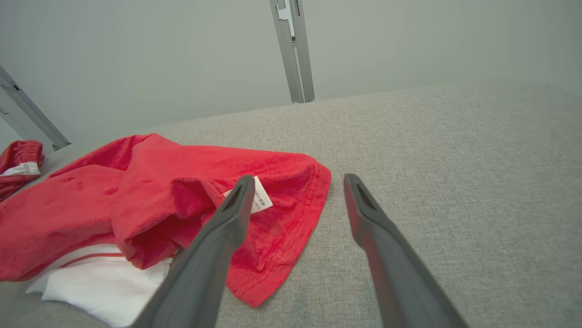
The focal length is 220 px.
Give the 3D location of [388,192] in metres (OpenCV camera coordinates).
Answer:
(0.090, 0.027, 0.206)

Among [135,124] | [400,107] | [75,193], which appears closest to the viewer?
[75,193]

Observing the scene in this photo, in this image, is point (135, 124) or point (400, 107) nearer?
point (400, 107)

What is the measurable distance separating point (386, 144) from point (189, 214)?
0.217 m

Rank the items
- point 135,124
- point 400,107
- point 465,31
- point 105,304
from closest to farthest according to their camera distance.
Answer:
point 105,304 < point 400,107 < point 465,31 < point 135,124

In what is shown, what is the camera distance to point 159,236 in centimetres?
17.4

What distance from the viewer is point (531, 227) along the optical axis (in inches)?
6.26

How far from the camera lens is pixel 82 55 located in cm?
66.1

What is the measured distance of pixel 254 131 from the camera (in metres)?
0.341

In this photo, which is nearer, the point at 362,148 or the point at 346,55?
the point at 362,148

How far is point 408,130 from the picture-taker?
0.894ft

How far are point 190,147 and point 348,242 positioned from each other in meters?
0.189

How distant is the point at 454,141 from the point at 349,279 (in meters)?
0.192

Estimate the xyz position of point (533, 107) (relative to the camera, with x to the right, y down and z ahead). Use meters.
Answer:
(0.304, -0.070, 0.269)

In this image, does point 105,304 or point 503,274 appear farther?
point 105,304

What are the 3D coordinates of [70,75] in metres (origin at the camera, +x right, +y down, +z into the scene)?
(-0.730, -0.290, 0.706)

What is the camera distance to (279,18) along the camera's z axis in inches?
22.47

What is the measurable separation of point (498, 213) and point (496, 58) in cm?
64.0

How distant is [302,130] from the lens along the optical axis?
0.316 metres

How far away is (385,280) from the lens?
0.064 m

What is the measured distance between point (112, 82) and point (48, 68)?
226 mm

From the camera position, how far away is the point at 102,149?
0.950ft

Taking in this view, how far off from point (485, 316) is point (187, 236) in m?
0.208
